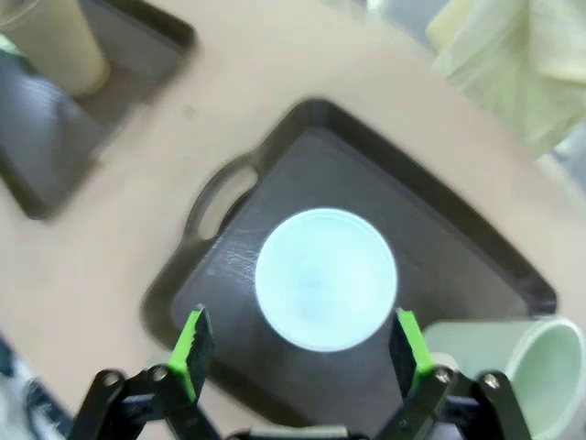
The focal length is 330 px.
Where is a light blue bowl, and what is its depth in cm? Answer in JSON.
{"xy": [324, 277], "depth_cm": 26.6}
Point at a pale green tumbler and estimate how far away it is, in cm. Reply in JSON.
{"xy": [540, 368], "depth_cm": 19.6}
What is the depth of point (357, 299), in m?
0.26
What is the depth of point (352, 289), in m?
0.26
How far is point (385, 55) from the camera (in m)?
0.36
